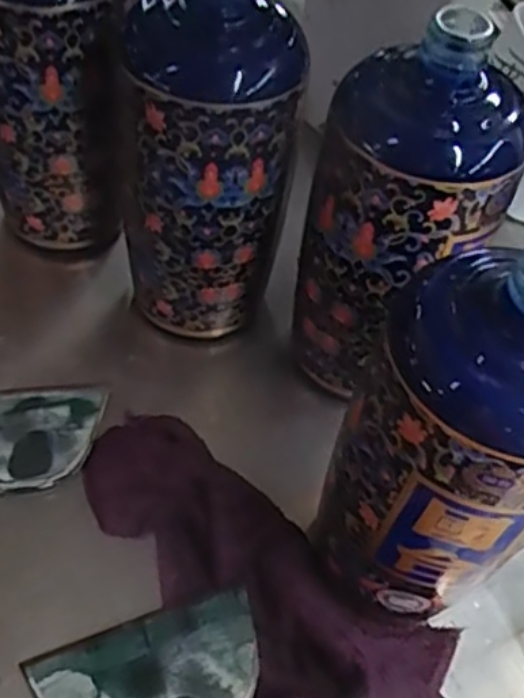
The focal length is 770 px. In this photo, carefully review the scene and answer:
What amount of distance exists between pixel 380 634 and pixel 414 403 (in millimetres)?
147

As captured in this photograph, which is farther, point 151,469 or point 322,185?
point 151,469

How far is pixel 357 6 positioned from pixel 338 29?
0.075ft

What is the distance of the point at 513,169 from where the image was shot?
1.009 ft

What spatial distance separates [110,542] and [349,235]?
17.7 centimetres

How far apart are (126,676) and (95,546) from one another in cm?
6.7

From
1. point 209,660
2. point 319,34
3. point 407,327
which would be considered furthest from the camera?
point 319,34

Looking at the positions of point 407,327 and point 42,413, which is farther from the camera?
point 42,413

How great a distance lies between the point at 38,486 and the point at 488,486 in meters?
0.215

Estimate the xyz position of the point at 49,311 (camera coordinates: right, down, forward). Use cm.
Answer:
(-12.7, -2.2, 45.8)

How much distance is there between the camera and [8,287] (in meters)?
0.471

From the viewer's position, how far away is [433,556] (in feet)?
0.888

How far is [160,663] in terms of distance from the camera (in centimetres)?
30.7

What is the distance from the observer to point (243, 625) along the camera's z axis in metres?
0.319

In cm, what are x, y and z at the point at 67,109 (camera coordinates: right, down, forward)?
(-9.5, -11.7, 38.0)

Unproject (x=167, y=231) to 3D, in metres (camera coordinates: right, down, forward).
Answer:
(-0.045, -0.055, 0.365)

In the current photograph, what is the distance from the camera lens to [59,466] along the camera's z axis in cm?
36.1

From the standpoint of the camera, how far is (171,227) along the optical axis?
0.362m

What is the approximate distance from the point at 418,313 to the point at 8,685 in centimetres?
22.3

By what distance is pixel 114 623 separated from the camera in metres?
0.326

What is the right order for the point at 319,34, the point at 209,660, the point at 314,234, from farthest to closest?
the point at 319,34, the point at 314,234, the point at 209,660

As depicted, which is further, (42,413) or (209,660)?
(42,413)

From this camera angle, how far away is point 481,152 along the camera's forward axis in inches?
12.26
